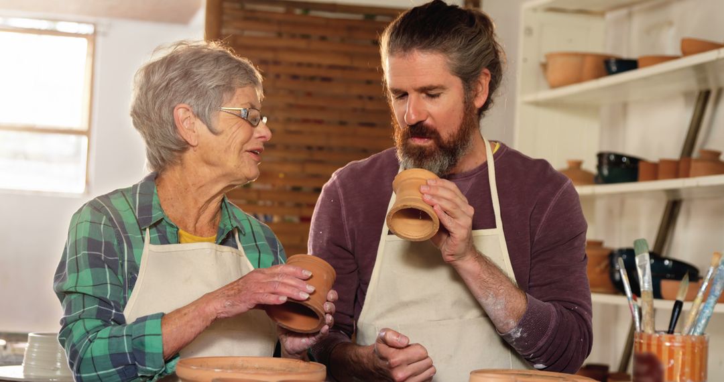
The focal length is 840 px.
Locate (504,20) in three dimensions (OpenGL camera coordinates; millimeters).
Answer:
(735, 881, -4348)

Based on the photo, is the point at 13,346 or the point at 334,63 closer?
the point at 13,346

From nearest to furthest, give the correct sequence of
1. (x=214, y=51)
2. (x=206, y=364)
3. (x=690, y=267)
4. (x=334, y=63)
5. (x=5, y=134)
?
(x=206, y=364) → (x=214, y=51) → (x=690, y=267) → (x=334, y=63) → (x=5, y=134)

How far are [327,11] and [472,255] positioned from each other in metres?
2.83

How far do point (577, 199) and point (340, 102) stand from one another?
241 centimetres

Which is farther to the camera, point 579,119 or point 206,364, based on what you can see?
point 579,119

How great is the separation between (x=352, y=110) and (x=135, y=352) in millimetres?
2851

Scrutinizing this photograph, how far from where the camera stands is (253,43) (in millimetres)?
4266

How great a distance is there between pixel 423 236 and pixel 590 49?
240cm

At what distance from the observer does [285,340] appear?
186 cm

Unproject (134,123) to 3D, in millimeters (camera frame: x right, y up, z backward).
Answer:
(-560, 166, -2072)

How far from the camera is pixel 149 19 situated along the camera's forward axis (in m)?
7.63

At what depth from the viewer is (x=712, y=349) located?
313cm

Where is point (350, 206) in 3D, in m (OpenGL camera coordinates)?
(-0.03, -0.04, -2.14)

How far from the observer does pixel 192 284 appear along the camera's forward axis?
195 centimetres

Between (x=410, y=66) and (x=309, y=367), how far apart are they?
0.84 meters

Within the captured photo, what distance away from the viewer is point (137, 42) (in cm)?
770

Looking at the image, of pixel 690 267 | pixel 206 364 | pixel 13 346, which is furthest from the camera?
pixel 13 346

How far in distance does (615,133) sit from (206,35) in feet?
6.59

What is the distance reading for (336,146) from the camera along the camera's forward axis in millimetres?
4367

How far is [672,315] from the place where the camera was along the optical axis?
1.48 m

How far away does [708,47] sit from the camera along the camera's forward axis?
8.95ft

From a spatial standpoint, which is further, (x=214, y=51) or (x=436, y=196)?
(x=214, y=51)
